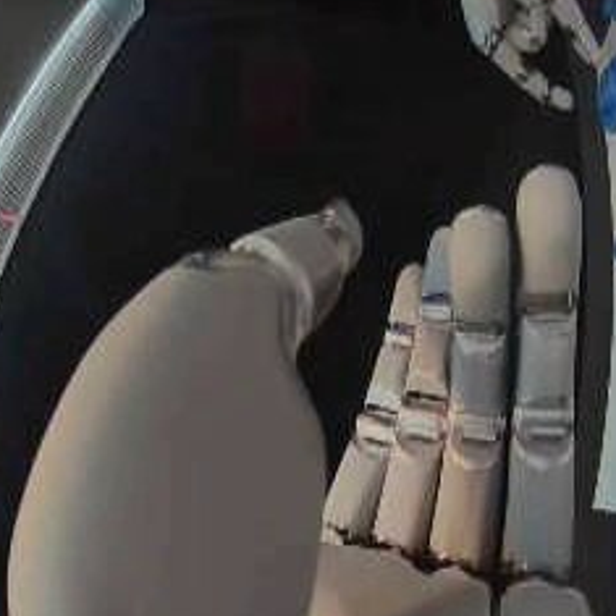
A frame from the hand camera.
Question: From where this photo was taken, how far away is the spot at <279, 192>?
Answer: The camera is 0.867 m from the spot at <279, 192>.

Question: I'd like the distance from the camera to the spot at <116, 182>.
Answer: About 0.933 m.

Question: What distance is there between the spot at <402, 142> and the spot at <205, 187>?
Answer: Just about 0.514 m.

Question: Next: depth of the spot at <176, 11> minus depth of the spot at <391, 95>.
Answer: 0.318 m farther.

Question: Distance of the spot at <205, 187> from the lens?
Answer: The depth is 0.899 m.

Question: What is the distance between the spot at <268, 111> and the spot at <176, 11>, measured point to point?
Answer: Best guess: 0.734 m.

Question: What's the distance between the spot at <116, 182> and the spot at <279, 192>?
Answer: Somewhere around 0.493 m.

